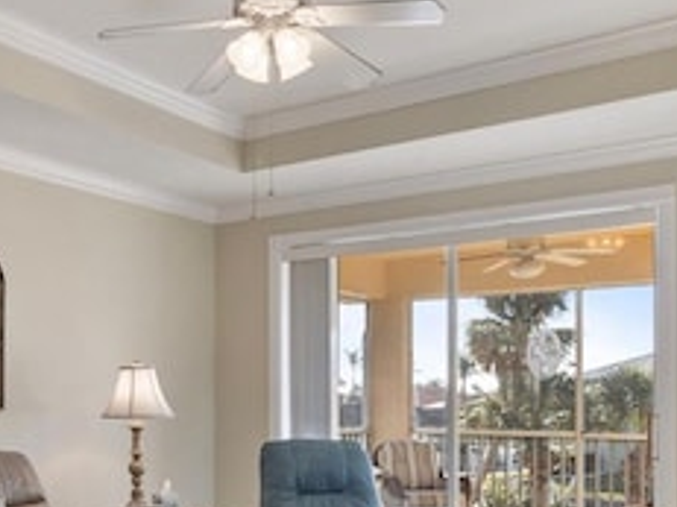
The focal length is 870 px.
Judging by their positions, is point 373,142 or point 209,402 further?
point 209,402

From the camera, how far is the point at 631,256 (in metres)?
6.49

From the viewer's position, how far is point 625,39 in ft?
13.8

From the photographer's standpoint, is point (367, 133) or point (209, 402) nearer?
point (367, 133)

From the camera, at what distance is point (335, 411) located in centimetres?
574

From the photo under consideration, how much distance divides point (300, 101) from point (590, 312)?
8.34 ft

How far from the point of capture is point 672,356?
4730 mm

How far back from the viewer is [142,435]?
5.06 metres

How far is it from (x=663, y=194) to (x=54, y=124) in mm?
3073

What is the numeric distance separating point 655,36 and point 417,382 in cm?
251

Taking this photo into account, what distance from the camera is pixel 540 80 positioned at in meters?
4.43

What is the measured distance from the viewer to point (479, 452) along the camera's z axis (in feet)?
20.5

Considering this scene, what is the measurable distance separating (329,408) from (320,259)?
3.21 ft

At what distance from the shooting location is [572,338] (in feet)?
20.2

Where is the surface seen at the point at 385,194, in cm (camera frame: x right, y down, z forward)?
(25, -33, 558)

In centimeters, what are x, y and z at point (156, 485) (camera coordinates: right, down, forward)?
(-115, 146, 529)

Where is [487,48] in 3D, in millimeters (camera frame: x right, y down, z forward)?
(636, -888, 4314)

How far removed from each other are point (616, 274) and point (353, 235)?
1995 millimetres

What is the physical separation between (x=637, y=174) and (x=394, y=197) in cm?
136

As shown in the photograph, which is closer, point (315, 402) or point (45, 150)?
point (45, 150)

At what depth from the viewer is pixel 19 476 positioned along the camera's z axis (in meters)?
4.07
